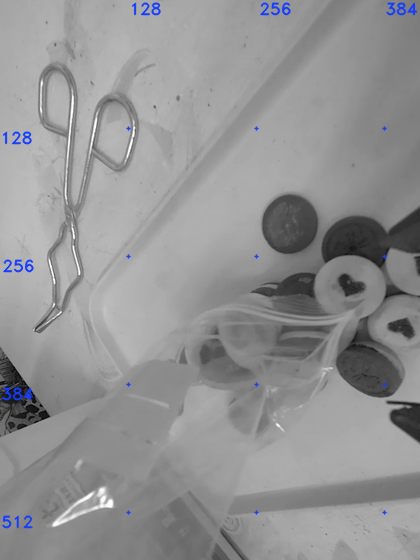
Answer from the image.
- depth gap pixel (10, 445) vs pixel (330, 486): 0.061 meters
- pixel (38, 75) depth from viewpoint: 0.298 meters
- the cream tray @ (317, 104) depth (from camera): 0.167 meters
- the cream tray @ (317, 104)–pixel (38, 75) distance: 0.237 meters
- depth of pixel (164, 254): 0.242 meters
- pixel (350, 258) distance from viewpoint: 0.151 meters
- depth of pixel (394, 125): 0.150 meters
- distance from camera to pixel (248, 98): 0.180 meters
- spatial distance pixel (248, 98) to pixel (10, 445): 0.293 meters
